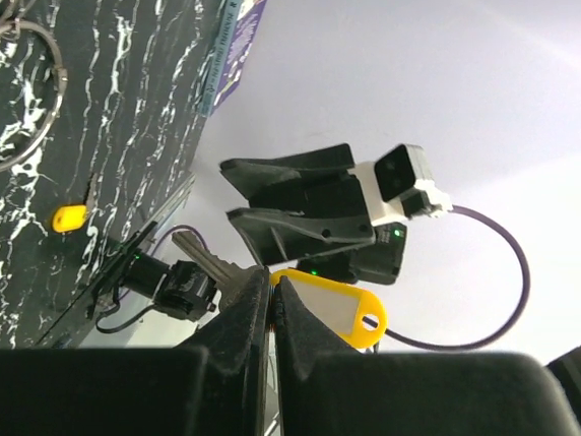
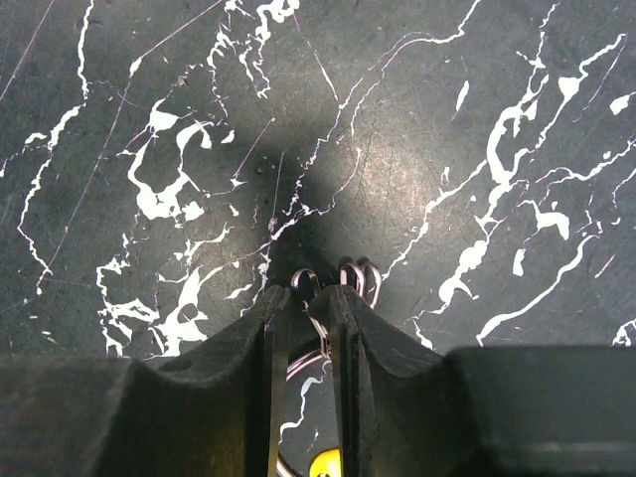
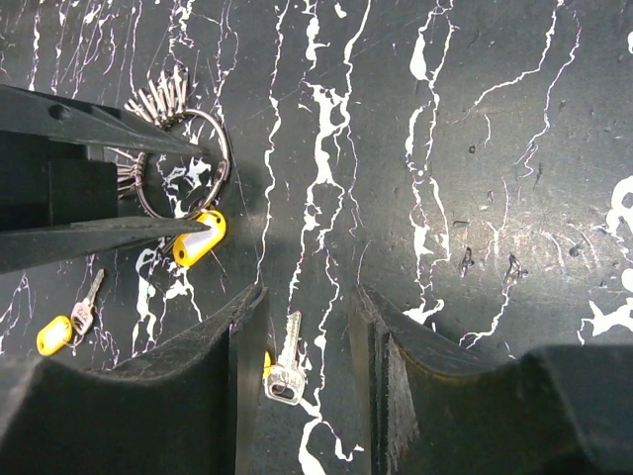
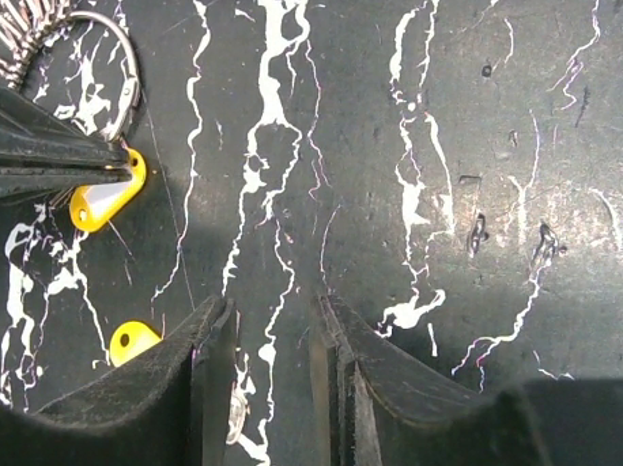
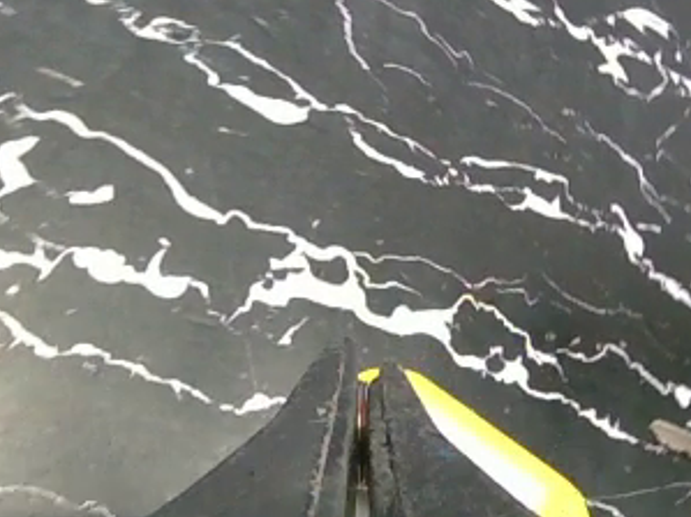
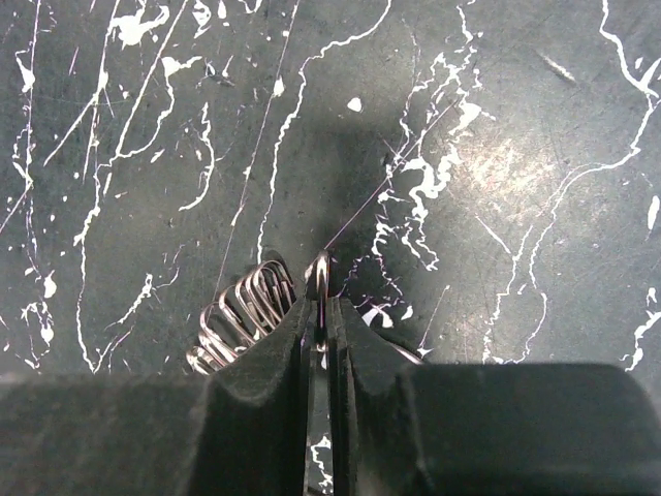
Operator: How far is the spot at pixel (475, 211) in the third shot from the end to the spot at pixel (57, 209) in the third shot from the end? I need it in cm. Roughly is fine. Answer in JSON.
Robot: {"value_cm": 19}
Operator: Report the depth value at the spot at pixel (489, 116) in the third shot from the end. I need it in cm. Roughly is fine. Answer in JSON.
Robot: {"value_cm": 19}
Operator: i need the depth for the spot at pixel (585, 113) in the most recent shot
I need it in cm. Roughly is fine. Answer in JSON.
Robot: {"value_cm": 13}
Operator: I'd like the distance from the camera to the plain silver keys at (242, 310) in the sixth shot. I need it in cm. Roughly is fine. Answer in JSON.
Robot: {"value_cm": 16}
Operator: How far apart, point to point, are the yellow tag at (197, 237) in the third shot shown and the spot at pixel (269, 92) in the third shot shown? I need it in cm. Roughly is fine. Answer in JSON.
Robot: {"value_cm": 11}
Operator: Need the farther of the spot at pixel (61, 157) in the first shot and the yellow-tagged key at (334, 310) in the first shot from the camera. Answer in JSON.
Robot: {"value": "spot at pixel (61, 157) in the first shot"}
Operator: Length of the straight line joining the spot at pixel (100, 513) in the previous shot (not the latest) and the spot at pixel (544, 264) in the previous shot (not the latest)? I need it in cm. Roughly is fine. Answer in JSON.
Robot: {"value_cm": 16}
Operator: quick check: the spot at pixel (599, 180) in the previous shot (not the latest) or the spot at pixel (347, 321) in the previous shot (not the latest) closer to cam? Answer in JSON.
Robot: {"value": "spot at pixel (347, 321) in the previous shot (not the latest)"}
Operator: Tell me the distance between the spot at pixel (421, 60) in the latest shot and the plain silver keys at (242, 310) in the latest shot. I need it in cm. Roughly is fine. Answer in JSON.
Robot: {"value_cm": 11}
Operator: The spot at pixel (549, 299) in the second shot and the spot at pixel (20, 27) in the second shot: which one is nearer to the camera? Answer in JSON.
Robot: {"value": "spot at pixel (20, 27) in the second shot"}
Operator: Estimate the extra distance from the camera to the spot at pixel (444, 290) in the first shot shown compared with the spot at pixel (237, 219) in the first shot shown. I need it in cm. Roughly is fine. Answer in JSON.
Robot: {"value_cm": 61}
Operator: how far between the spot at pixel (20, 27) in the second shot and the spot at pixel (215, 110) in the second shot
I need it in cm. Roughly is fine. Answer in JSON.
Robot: {"value_cm": 7}
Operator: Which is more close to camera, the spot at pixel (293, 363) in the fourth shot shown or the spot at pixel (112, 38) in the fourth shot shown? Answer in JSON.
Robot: {"value": "spot at pixel (293, 363) in the fourth shot shown"}
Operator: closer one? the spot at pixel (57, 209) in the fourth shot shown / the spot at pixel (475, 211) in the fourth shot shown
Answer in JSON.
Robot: {"value": "spot at pixel (475, 211) in the fourth shot shown"}
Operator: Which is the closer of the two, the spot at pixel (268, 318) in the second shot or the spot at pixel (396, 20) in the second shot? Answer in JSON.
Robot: {"value": "spot at pixel (268, 318) in the second shot"}
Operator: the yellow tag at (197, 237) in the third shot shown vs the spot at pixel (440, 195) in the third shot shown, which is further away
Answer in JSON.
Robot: {"value": "yellow tag at (197, 237) in the third shot shown"}
